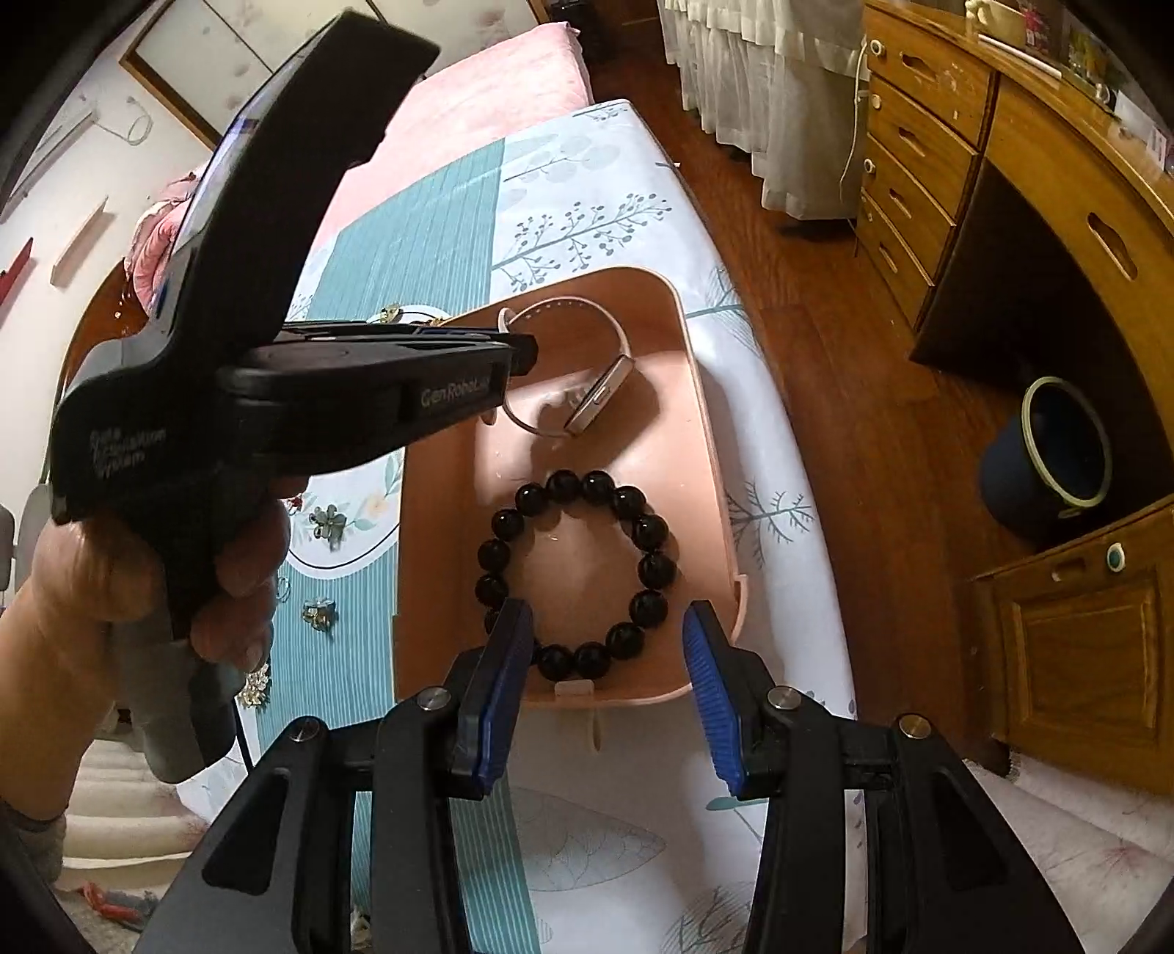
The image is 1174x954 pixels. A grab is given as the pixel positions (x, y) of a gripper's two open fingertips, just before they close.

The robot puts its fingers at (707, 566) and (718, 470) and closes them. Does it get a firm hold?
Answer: No

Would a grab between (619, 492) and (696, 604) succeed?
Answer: No

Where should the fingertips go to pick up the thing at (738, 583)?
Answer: [[703, 595], [774, 583]]

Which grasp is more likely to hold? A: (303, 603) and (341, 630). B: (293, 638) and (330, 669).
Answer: A

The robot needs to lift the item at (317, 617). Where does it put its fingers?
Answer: [[304, 600], [340, 630]]

